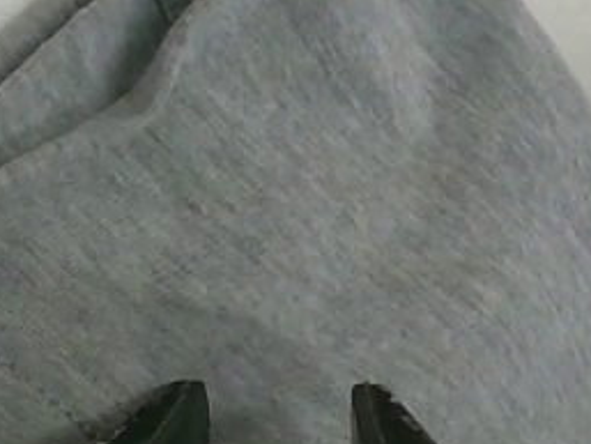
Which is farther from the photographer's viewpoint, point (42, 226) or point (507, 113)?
point (507, 113)

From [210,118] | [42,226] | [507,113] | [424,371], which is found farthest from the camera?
[507,113]

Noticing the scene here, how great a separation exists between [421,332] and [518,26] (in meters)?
0.073

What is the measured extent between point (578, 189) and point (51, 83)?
128 millimetres

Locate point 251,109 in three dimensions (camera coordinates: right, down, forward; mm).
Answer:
(-8, -20, 168)

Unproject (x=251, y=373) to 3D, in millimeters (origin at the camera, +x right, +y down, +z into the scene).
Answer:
(-8, 28, 161)

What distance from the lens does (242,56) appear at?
0.546ft

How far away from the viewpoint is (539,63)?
0.208 meters

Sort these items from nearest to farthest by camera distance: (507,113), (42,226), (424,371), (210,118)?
(42,226), (210,118), (424,371), (507,113)

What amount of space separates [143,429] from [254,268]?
49mm

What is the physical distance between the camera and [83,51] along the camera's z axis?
0.150 metres

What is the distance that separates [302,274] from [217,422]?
3.3 cm

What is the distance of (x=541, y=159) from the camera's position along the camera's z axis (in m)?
0.209

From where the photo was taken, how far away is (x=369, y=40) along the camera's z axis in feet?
0.608

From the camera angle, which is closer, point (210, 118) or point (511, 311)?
point (210, 118)

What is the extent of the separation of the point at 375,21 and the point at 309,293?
5.8 centimetres

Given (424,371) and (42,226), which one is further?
(424,371)

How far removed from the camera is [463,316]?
192 millimetres

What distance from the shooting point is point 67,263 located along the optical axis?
141 mm

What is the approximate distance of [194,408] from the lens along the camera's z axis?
141 mm

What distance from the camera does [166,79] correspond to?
0.507ft

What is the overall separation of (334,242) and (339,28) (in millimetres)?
42

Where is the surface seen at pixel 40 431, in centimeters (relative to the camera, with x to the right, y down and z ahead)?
(-3.9, 3.2, 13.5)
